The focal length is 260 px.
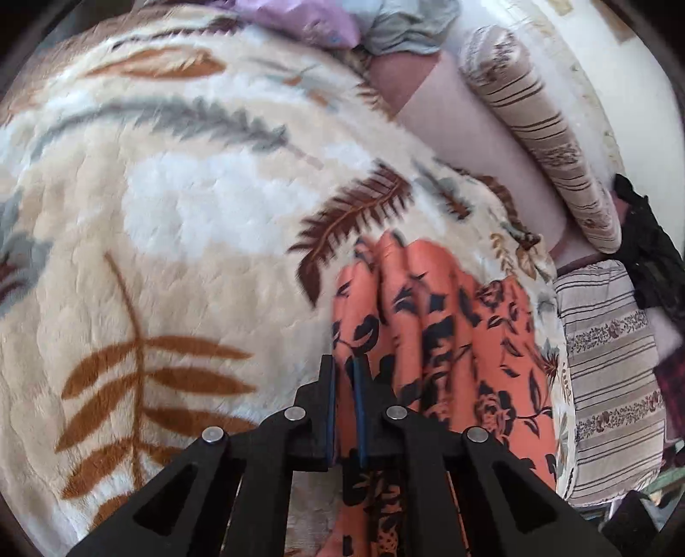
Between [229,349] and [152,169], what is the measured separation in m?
0.12

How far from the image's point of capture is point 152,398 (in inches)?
3.02

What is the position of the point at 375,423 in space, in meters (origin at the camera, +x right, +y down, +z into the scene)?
(0.011, 0.041, 0.077)

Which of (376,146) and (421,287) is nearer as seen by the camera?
(421,287)

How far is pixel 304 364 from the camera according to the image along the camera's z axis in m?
0.13

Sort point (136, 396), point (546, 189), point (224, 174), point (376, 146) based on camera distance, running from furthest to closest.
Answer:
1. point (546, 189)
2. point (376, 146)
3. point (224, 174)
4. point (136, 396)

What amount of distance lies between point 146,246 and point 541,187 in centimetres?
77.0

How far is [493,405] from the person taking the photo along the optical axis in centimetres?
14.3

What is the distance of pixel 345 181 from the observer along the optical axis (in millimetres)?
214

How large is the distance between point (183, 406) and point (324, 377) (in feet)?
0.20

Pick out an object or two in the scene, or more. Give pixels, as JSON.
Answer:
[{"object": "beige striped bolster pillow", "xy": [544, 133]}, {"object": "crumpled grey cloth", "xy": [407, 21]}]

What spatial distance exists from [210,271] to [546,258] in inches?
31.73

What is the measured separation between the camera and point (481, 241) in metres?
0.36

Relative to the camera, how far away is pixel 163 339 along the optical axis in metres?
0.09

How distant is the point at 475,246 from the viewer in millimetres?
337

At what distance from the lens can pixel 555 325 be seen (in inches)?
20.02

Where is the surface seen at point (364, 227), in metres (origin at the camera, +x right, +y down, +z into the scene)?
(0.019, -0.054, 0.206)

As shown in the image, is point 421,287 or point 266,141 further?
point 266,141
